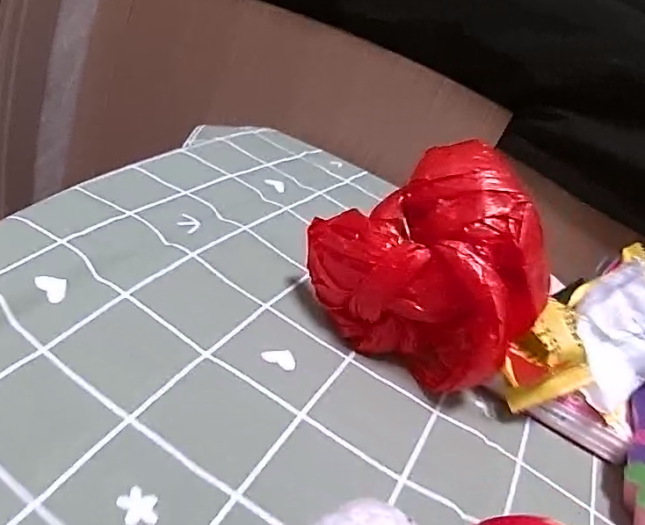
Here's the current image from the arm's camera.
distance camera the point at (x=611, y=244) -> 421 millimeters
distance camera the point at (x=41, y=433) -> 158 millimeters
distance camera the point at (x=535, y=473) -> 225 millimeters
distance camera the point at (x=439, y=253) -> 211 millimeters
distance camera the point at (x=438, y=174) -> 217 millimeters
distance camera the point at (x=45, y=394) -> 172 millimeters
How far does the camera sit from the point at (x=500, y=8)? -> 386 millimeters
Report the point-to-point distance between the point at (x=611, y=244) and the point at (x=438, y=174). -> 284 millimeters
